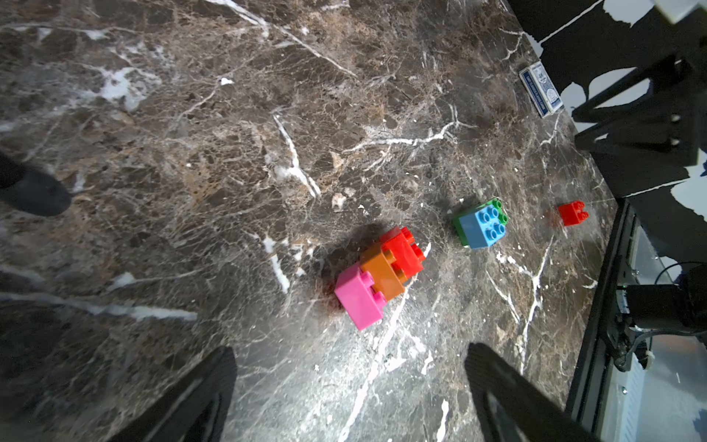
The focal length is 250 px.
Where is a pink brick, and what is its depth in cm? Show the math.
Location: (364, 304)
Endpoints: (343, 306), (372, 289)
Apparent size = √((372 − 343)² + (306 − 289)²) = 34 px
Real size ≈ 2.2 cm
Distance from the camera = focal length × real size ÷ apparent size = 250 × 2.2 ÷ 34 = 16.2 cm
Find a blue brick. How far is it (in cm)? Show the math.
Location: (482, 226)
Endpoints: (464, 235), (499, 220)
Apparent size = √((499 − 464)² + (235 − 220)²) = 38 px
Real size ≈ 3.9 cm
Distance from the camera = focal length × real size ÷ apparent size = 250 × 3.9 ÷ 38 = 25.7 cm
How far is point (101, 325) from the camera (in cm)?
12.6
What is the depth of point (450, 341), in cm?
23.3
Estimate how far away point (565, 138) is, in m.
0.499
